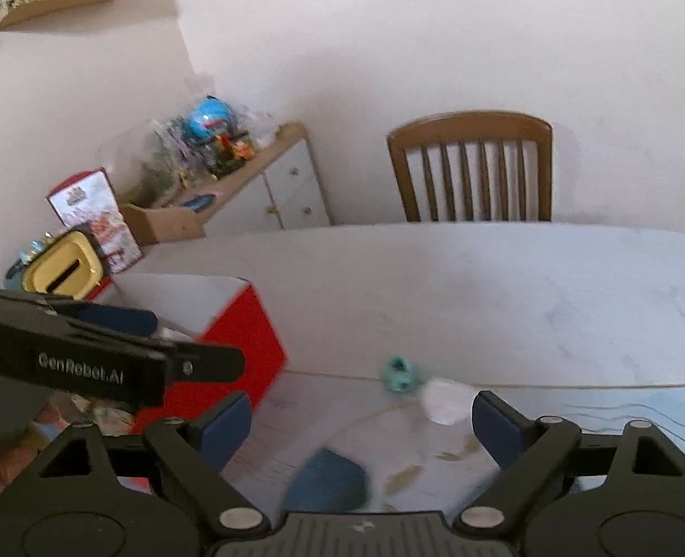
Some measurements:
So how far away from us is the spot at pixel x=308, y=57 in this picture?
112.4 centimeters.

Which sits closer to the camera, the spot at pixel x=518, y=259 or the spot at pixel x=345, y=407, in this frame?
The spot at pixel x=345, y=407.

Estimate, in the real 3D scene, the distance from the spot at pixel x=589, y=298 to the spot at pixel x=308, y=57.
107.4 centimeters.

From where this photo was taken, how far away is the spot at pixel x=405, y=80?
108.6 centimeters.

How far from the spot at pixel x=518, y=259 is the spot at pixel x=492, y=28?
80.0 centimeters.

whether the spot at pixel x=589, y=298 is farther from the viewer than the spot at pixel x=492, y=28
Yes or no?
No.

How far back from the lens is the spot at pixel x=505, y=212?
110.4 centimeters.

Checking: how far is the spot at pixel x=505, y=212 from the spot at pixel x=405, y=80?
47.7 centimeters.

